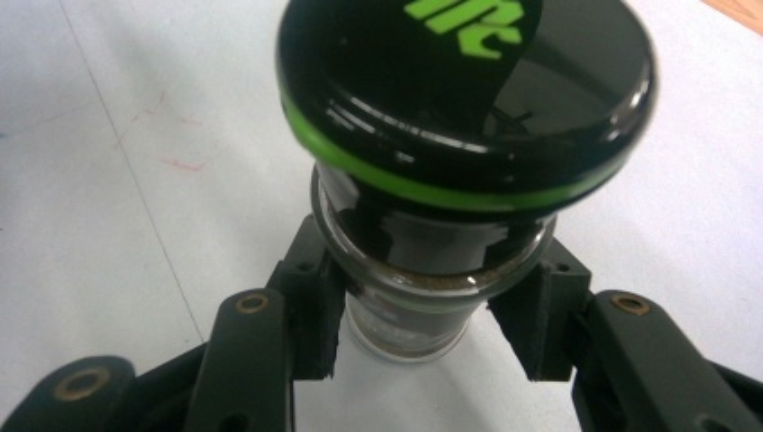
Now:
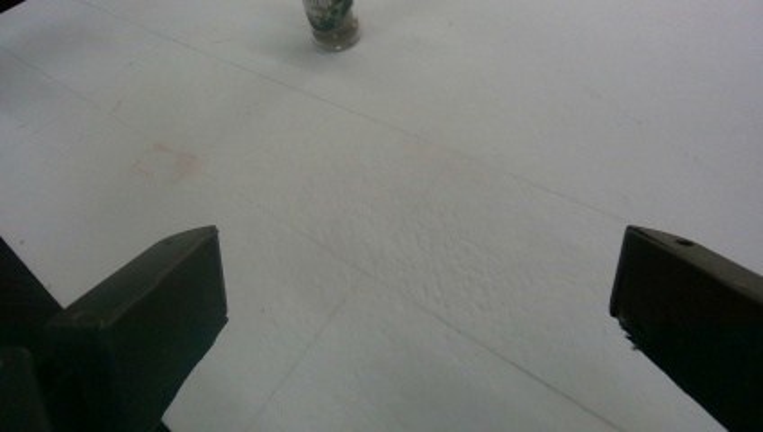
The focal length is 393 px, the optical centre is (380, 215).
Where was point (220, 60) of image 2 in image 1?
[150, 228]
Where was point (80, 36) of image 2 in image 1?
out of view
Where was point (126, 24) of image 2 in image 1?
[56, 23]
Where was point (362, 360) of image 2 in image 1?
out of view
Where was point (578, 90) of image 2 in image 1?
out of view
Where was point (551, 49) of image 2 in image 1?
out of view
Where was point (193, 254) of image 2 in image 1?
on the gripper
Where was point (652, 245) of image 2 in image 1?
on the gripper
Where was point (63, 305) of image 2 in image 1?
out of view
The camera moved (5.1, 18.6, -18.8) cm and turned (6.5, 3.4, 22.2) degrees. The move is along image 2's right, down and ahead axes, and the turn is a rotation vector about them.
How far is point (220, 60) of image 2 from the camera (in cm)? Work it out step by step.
Same point in image 1: (150, 228)
Lens distortion: small
Without the rotation = (150, 228) rotated by (-6.5, -3.4, -22.2) degrees = (145, 370)
Shift in y = 370 - 60 = 310 px
Pixels from centre = 370 - 215 = 155 px
Depth = (focal length × move down - pixels from centre × move ahead) / shift = (393 × 18.6 - 155 × (-18.8)) / 310 = (7309.8 - (-2914)) / 310 = 10223.8 / 310 = 33.0 cm
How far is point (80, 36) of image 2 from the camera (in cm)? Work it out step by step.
Same point in image 1: out of view, so can't triangulate
Depth ≈ 38.6 cm
